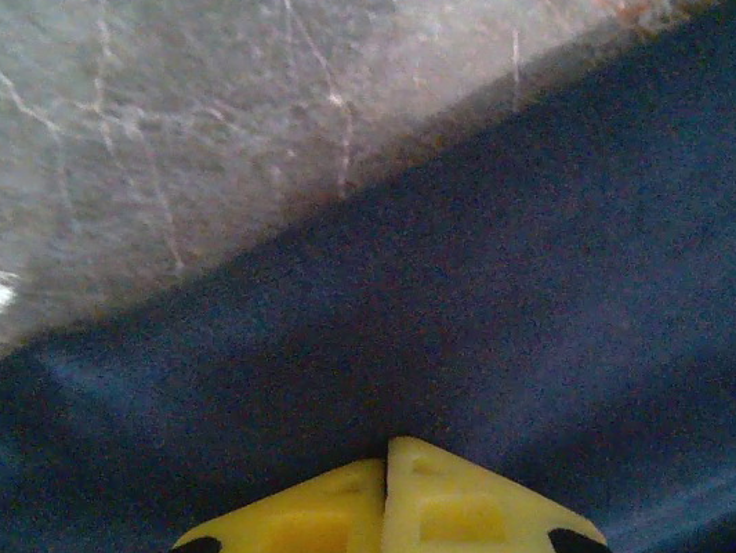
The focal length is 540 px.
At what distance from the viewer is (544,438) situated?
0.094 m

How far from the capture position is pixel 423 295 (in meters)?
0.077

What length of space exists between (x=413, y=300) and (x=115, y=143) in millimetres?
43

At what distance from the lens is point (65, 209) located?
0.210ft

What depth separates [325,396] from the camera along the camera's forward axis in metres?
0.081

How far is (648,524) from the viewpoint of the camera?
4.29 inches

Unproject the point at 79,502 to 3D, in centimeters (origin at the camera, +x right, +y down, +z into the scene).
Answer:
(-4.3, 3.4, 8.2)

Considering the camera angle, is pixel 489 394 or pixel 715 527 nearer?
pixel 489 394

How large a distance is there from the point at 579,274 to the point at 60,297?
0.071m

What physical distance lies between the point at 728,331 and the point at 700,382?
0.011 meters

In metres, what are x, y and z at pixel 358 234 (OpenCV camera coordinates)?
(-0.001, -0.006, 0.072)

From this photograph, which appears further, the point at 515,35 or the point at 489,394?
the point at 489,394

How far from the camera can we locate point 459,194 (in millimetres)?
72

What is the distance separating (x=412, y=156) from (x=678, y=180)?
38 mm

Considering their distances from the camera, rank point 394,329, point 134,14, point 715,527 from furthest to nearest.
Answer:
point 715,527
point 394,329
point 134,14

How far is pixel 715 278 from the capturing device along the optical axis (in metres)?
0.085

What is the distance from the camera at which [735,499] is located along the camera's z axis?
113 mm

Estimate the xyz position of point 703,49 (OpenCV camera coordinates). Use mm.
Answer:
(43, -29, 68)

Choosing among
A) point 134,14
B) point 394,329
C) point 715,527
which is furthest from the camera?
point 715,527

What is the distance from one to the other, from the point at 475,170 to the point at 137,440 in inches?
2.39

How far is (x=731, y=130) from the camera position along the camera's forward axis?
73mm

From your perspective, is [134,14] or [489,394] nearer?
[134,14]

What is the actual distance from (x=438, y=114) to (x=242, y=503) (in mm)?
67
